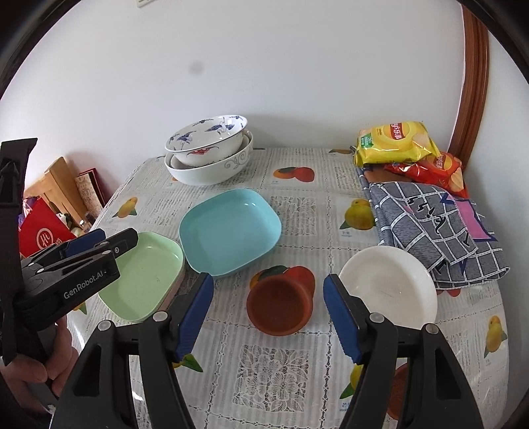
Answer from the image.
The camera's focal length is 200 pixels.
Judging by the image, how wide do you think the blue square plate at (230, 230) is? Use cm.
It's about 14.5 cm across.

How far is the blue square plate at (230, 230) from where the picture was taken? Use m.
Its depth is about 0.316 m.

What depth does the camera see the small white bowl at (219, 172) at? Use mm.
Close to 353 mm.

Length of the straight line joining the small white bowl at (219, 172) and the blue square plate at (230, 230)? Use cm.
Around 11.5 cm.

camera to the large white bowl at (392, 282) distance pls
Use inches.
Roughly 8.3 in from the viewpoint.

